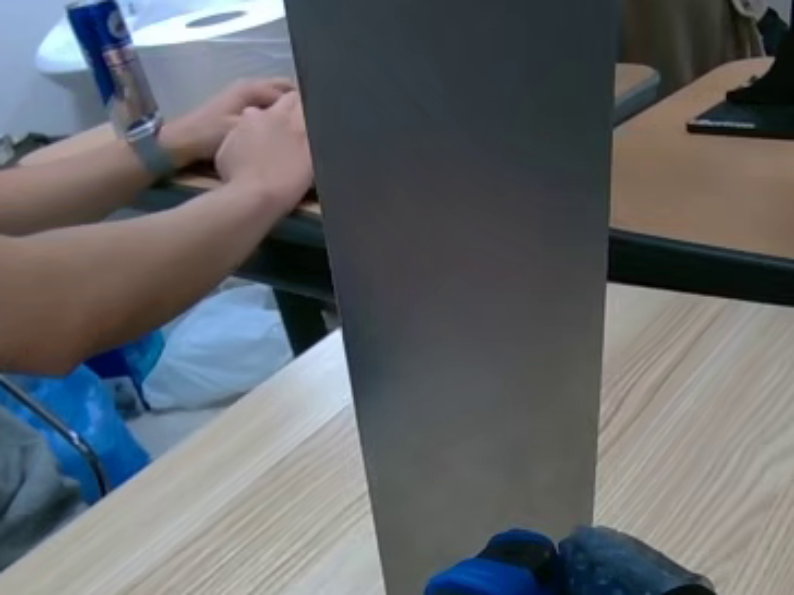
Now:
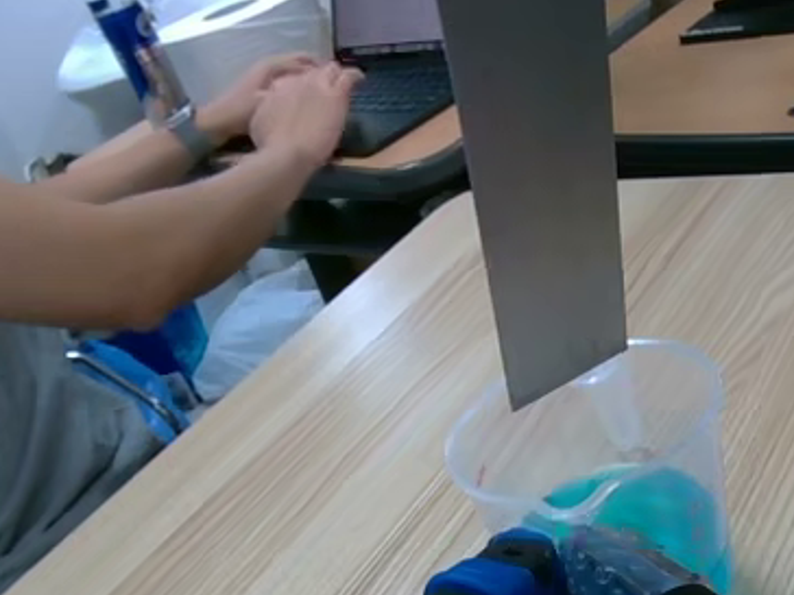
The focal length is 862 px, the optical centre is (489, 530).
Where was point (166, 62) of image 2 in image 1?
[138, 66]
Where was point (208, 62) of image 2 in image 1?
[184, 71]
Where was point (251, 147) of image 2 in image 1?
[216, 176]
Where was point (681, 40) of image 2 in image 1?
[688, 128]
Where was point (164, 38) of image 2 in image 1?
[138, 41]
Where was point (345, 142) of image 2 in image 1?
[312, 189]
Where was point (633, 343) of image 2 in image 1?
hidden
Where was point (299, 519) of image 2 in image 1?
out of view
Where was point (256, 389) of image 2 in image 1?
[162, 480]
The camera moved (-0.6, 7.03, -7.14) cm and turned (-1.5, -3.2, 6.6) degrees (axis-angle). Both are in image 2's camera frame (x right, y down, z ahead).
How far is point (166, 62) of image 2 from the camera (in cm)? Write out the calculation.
Match in image 1: (138, 66)
Lens distortion: too large to triangulate
Estimated depth: about 101.8 cm
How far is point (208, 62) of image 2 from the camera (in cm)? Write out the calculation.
Match in image 1: (184, 71)
Lens distortion: small
With the camera's turn undone = (184, 71) rotated by (1.5, 3.2, -6.6) degrees = (182, 86)
Parallax in x = 182 - 208 = -26 px
Pixels from centre = 182 - 489 = -307 px
Depth = (focal length * move right - pixels from centre * move ahead) / parallax = (862 * (-0.6) - (-307) * (-7.14)) / (-26) = (-517.2 - 2191.98) / (-26) = -2709.18 / (-26) = 104.2 cm
